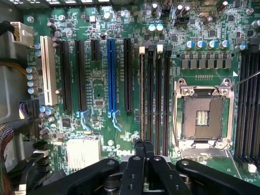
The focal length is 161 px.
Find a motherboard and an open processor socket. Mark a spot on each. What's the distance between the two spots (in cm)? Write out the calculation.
Motherboard: pixel (101, 85), depth ~ 21.0 cm
Open processor socket: pixel (201, 115), depth ~ 20.5 cm
Gap across the image ~ 13.5 cm
Depth gap = 21.0 - 20.5 = 0.5 cm
Distance = sqrt(gap across the image**2 + depth gap**2) = sqrt(13.5**2 + 0.5**2) = 13.5 cm
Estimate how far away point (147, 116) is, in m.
0.209
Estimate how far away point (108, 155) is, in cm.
22.3
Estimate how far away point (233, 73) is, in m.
0.197
